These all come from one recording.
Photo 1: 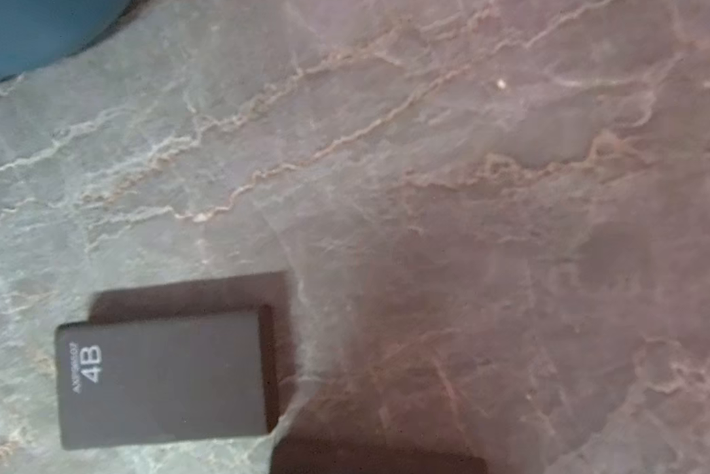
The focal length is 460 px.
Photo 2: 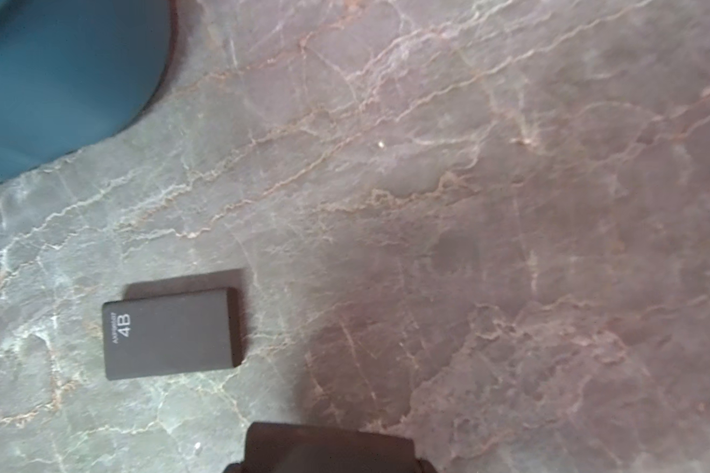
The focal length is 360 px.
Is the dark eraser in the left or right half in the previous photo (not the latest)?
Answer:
left
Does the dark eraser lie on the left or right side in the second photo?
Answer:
left
